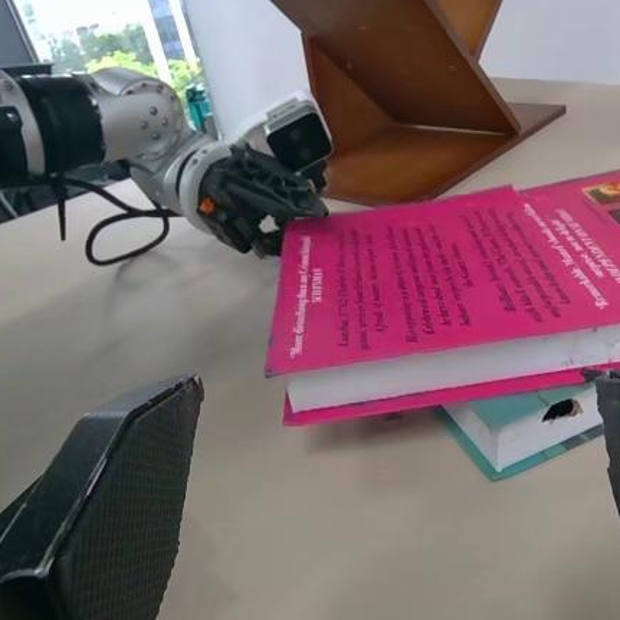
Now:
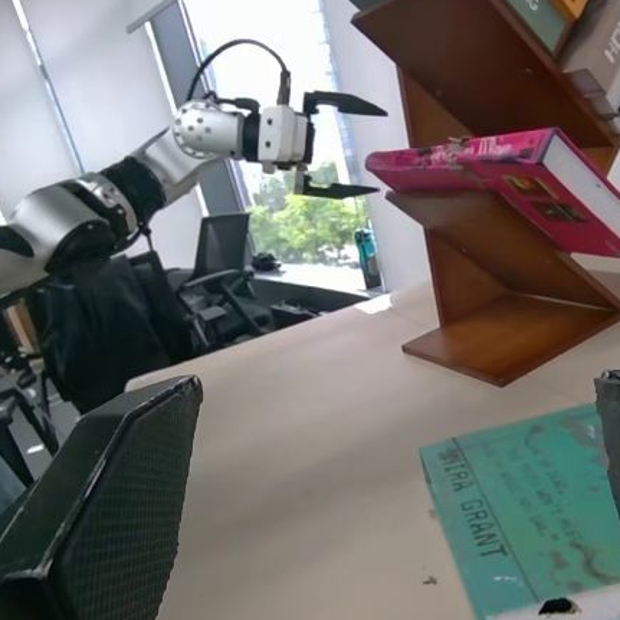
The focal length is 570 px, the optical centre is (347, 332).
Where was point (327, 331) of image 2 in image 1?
hidden
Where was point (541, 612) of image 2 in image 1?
[545, 418]
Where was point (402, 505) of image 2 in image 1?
hidden
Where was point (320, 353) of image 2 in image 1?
hidden
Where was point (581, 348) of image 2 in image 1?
[486, 172]
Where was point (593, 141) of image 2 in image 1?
out of view
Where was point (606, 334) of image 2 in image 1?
[507, 157]
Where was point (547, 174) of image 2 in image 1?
out of view
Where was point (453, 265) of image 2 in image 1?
[336, 87]
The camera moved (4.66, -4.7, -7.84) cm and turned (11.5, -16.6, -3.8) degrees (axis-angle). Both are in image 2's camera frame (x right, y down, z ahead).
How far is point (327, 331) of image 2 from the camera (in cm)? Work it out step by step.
Same point in image 1: hidden, so can't triangulate
Depth by eye ~ 79.3 cm
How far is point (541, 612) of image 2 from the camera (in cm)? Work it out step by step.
Same point in image 1: (545, 418)
Lens distortion: small
Corrected for the turn = (545, 418) rotated by (-11.5, 16.6, 3.8) degrees = (766, 590)
Shift in x = 766 - 541 = 225 px
Pixels from centre = 766 - 347 = 419 px
Depth = (focal length * move right - pixels from centre * move ahead) / shift = (570 * 4.66 - 419 * (-7.84)) / 225 = (2656.2 - (-3284.96)) / 225 = 5941.16 / 225 = 26.4 cm
